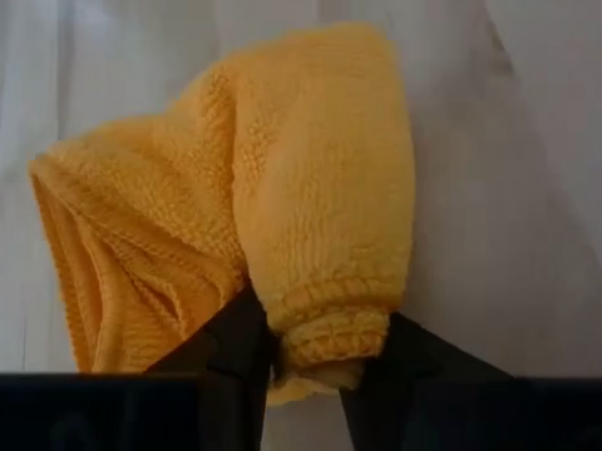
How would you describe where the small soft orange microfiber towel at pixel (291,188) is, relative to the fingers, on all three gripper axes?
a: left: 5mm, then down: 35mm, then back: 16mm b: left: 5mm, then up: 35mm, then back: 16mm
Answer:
b
